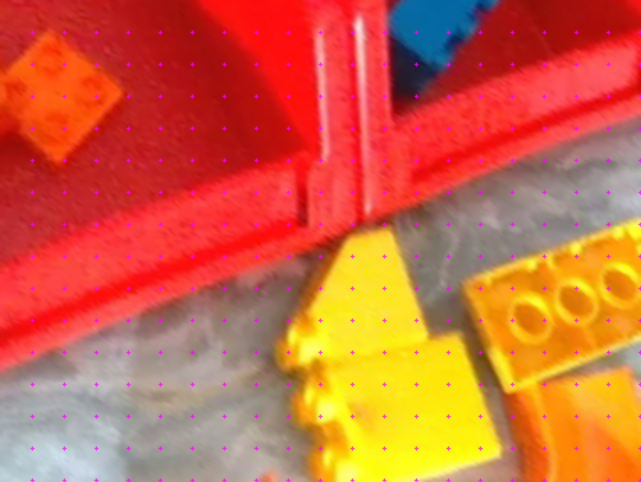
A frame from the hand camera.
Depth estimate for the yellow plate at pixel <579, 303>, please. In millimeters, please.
The depth is 283mm.
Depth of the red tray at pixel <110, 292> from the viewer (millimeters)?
Around 230mm.
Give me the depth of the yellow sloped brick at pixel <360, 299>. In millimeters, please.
Close to 252mm.
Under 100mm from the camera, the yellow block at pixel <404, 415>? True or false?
false
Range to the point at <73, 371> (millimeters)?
Somewhere near 253mm.
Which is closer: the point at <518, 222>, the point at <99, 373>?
The point at <99, 373>, I think.
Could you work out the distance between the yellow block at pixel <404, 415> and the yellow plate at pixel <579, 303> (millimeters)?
Estimated: 70mm.
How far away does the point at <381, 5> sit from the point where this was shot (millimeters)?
It's about 226mm away.
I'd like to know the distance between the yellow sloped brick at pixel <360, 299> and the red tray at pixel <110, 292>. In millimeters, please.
Best guess: 67mm.
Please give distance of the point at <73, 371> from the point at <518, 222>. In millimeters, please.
About 150mm.
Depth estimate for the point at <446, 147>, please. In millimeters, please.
Approximately 269mm.
